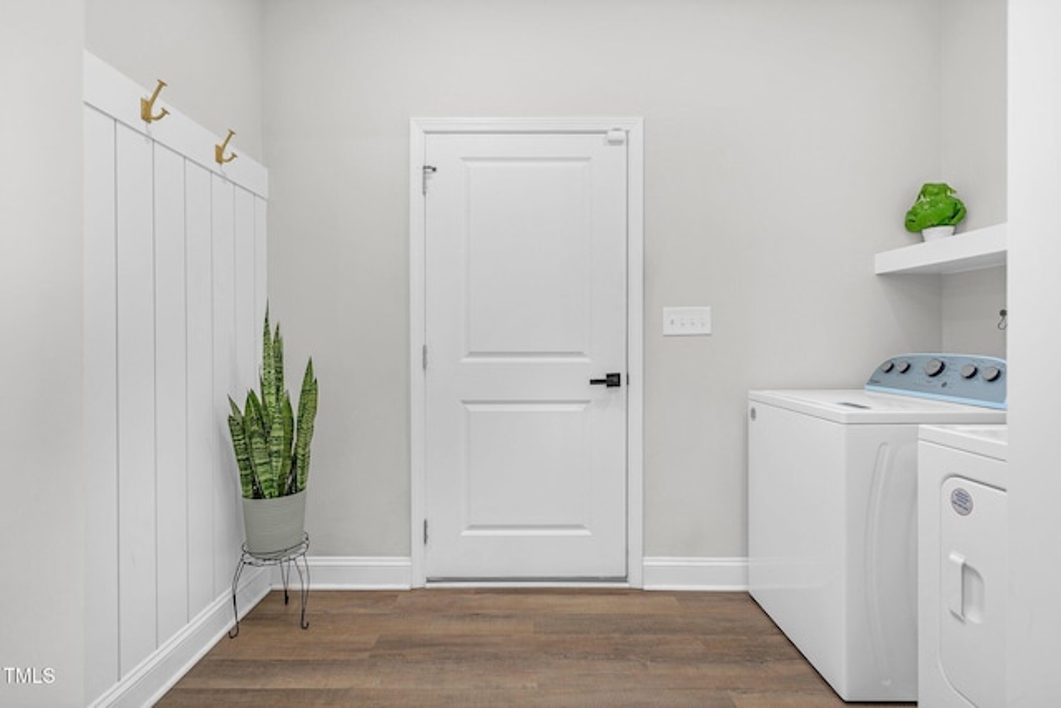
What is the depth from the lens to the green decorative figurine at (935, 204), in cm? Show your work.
Edge pixels: (905, 213), (967, 213)
True size across the view ≈ 23.9 cm
Size in the image = 967 - 905 = 62 px
Focal length ≈ 590 px
Distance from the camera = focal length · true size / size in the image = 590 · 23.9 / 62 = 227.4 cm
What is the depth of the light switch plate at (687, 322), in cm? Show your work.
Edge pixels: (662, 320), (712, 320)
True size across the view ≈ 20.6 cm
Size in the image = 712 - 662 = 50 px
Distance from the camera = focal length · true size / size in the image = 590 · 20.6 / 50 = 243.1 cm
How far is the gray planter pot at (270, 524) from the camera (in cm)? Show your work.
Edge pixels: (273, 497), (273, 554)
True size across the view ≈ 19.7 cm
Size in the image = 554 - 497 = 57 px
Distance from the camera = focal length · true size / size in the image = 590 · 19.7 / 57 = 203.9 cm
